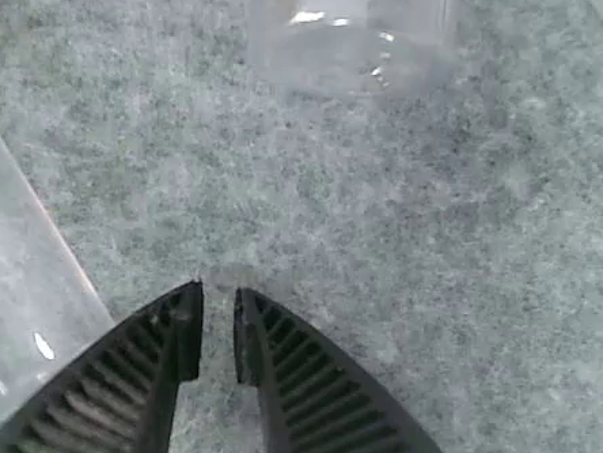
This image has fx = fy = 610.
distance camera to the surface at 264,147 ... 5.5 inches
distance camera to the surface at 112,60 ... 5.3 inches
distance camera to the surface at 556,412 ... 5.7 inches
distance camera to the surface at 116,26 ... 5.4 inches
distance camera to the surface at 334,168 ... 5.5 inches
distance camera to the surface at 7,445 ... 3.2 inches
